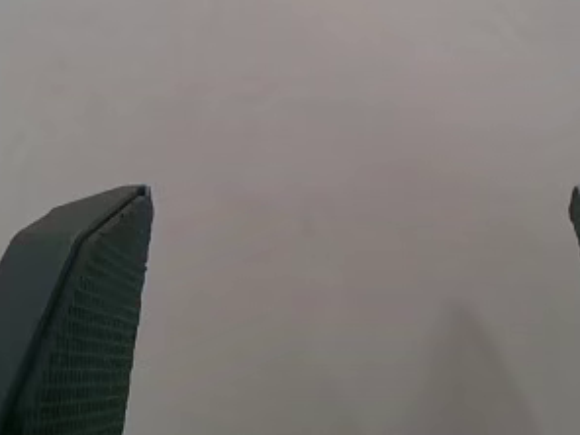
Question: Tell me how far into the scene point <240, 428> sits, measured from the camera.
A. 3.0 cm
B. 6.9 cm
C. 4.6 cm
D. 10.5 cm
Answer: D.

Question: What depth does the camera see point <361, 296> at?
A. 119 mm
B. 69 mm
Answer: A.

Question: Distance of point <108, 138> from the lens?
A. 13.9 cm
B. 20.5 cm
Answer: A.

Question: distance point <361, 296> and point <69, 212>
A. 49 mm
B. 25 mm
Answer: A.

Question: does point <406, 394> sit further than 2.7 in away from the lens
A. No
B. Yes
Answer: B.

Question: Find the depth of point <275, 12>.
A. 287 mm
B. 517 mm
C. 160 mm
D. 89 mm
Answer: C.

